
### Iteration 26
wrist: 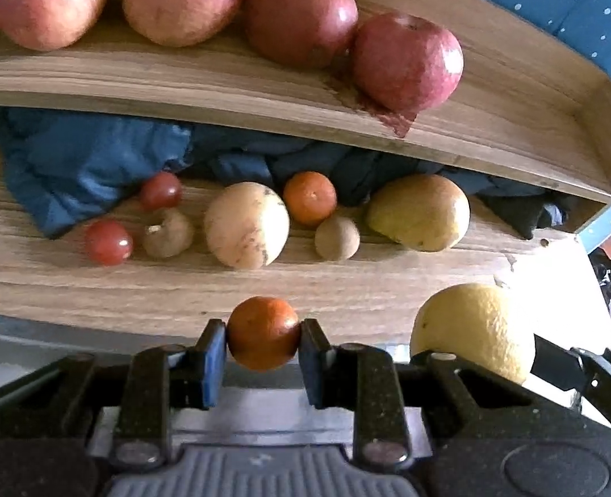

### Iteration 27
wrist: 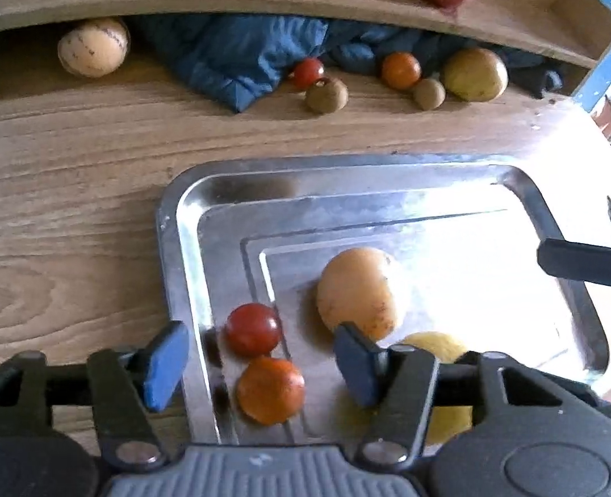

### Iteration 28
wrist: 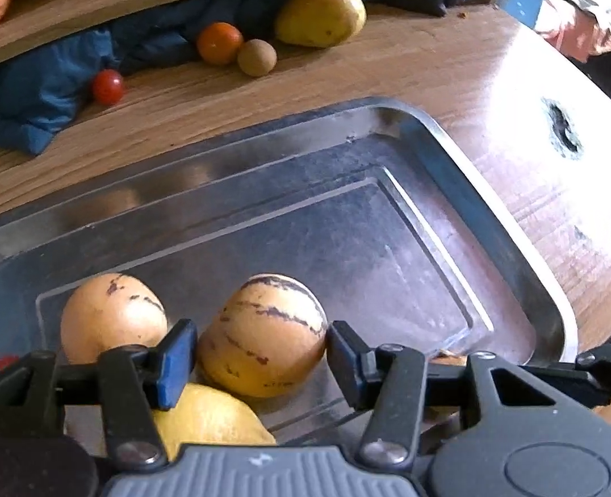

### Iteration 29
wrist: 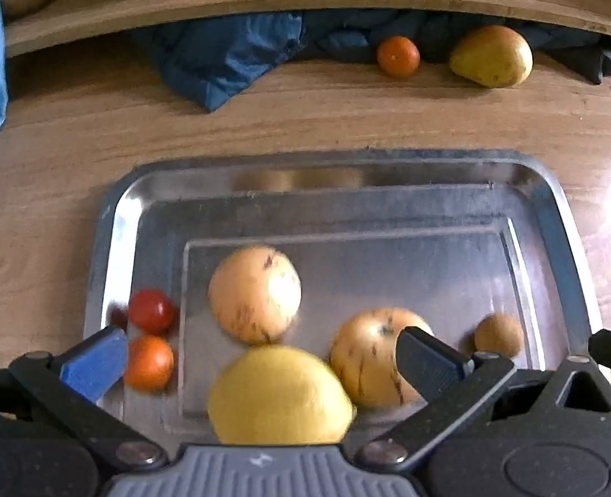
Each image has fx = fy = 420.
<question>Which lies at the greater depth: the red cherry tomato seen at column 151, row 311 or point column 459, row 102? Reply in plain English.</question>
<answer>Point column 459, row 102 sits farther back.</answer>
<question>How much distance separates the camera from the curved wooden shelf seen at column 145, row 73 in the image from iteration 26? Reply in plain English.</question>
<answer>Approximately 19.7 cm.</answer>
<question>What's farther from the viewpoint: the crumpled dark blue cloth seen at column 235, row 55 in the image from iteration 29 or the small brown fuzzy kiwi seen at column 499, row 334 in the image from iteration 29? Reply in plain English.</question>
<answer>I'd go with the crumpled dark blue cloth.</answer>
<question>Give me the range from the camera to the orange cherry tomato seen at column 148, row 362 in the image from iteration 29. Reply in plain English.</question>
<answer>About 19.3 cm.</answer>
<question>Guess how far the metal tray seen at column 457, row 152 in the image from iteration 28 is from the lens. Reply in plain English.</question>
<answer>I'd estimate 24.1 cm.</answer>
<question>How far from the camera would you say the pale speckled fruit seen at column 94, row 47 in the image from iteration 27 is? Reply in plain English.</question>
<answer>22.6 cm from the camera.</answer>
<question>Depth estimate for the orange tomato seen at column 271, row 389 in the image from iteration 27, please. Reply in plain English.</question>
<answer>Its depth is about 17.2 cm.</answer>
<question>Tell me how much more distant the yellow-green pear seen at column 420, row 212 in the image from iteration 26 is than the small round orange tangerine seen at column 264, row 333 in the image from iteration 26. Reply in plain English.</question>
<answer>It's 12.1 cm farther away.</answer>
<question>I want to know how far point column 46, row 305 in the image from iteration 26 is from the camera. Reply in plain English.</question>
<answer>18.6 cm.</answer>
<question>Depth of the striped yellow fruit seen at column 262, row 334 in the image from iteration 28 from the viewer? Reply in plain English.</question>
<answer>12.7 cm.</answer>
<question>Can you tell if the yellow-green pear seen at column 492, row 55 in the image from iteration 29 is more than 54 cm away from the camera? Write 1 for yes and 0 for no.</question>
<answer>0</answer>
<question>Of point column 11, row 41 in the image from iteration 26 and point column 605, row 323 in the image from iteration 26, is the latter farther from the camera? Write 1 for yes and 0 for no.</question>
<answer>1</answer>
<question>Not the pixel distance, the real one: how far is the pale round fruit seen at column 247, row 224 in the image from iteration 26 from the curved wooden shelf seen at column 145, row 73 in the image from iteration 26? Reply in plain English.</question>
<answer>About 9.9 cm, straight-line.</answer>
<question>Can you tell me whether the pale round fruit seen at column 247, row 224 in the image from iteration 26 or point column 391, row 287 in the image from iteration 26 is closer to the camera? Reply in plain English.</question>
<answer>Should be the pale round fruit seen at column 247, row 224 in the image from iteration 26.</answer>
